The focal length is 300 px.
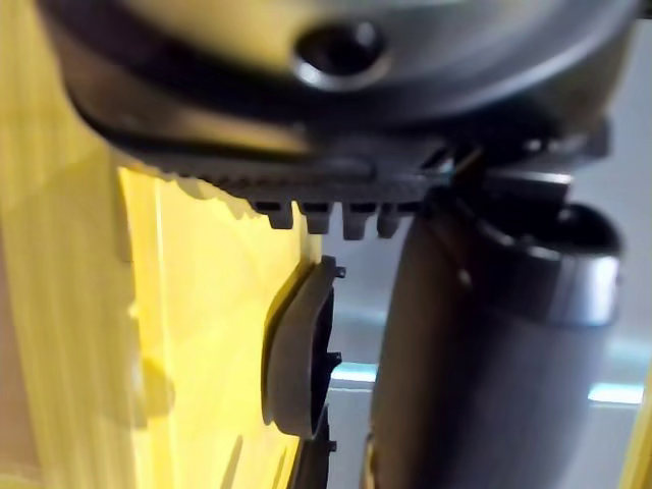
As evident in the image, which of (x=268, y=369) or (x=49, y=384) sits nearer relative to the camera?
(x=49, y=384)

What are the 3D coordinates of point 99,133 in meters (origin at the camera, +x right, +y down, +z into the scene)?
(-0.041, -0.022, 0.052)

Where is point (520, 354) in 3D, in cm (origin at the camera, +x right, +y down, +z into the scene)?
(2.8, 1.4, 4.7)

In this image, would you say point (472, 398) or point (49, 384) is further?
point (49, 384)

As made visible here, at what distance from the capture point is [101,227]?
0.310 ft

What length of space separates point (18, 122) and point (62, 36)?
72mm

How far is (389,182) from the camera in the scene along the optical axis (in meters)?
0.061

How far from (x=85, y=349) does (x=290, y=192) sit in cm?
10.0

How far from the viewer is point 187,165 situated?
0.182 ft

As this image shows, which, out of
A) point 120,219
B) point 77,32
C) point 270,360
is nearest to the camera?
point 77,32

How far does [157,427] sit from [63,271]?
0.073 meters

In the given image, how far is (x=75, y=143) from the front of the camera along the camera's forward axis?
8.7 centimetres

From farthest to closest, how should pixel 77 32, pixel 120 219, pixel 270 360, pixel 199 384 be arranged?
1. pixel 270 360
2. pixel 199 384
3. pixel 120 219
4. pixel 77 32

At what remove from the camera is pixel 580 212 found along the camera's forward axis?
5.3cm

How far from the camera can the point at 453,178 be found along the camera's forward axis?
58 mm

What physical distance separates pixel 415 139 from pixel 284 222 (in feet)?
0.257

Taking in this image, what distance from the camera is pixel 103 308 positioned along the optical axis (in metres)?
0.102

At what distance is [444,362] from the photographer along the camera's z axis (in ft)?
0.177

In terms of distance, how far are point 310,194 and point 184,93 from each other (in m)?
0.033

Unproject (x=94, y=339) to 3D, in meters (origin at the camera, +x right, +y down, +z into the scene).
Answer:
(-0.085, 0.028, 0.106)

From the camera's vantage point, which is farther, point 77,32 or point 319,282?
point 319,282

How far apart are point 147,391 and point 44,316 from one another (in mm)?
44

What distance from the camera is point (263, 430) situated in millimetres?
270
